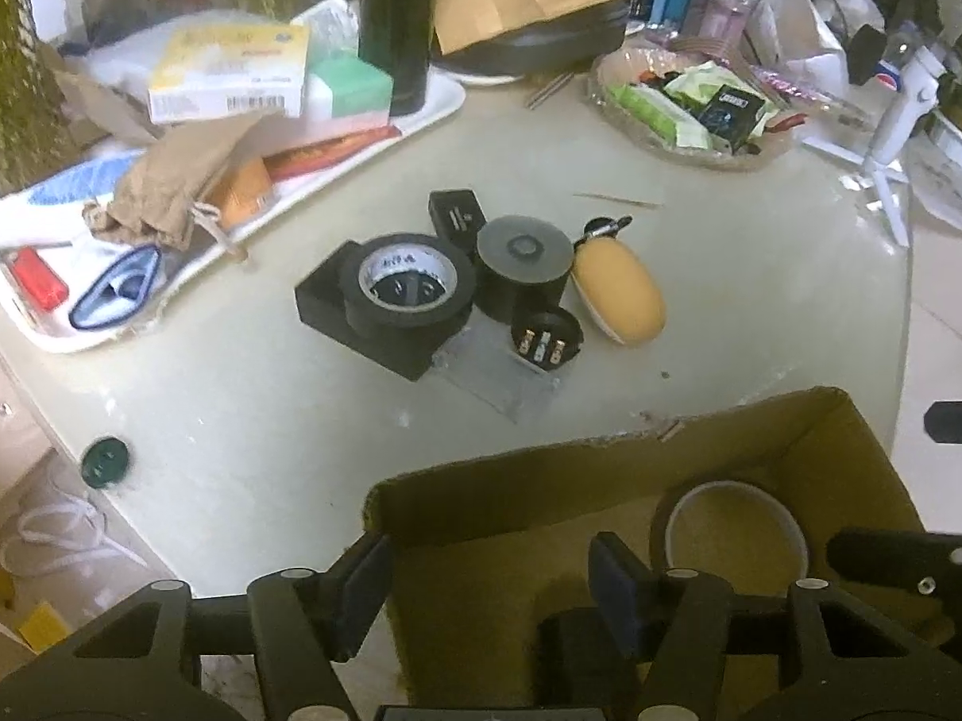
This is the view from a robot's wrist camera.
(1) To blur out the green cap at (106, 461) for privacy, which half of the image can stay sharp, right or left?
A) left
B) right
Solution: B)
(2) To swap the round plug and the green cap at (106, 461), which way should someone at the camera slide the round plug, right or left?
A) right
B) left
Solution: B)
(3) Going by the picture, should the open cardboard box at (775, 429) be shifted right or left to make it less off-centre?
A) right
B) left
Solution: B)
